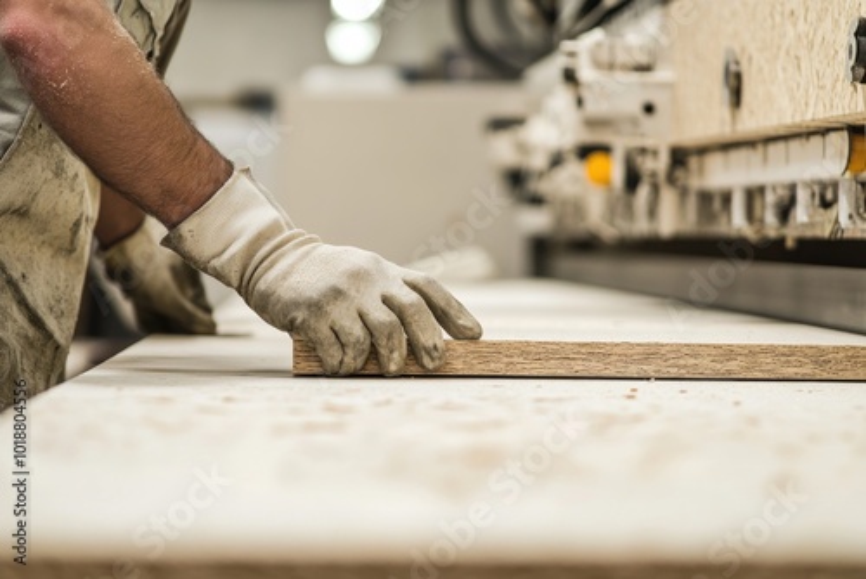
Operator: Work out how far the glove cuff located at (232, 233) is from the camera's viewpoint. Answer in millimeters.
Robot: around 1345 mm
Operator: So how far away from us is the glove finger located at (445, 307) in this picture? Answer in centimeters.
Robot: around 132.6 cm
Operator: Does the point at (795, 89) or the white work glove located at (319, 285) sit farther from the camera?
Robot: the point at (795, 89)
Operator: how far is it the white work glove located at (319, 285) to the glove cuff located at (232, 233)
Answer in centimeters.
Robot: around 9.9 cm
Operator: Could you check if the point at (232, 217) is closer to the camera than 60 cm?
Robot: no
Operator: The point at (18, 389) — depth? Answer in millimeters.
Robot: around 1414 mm
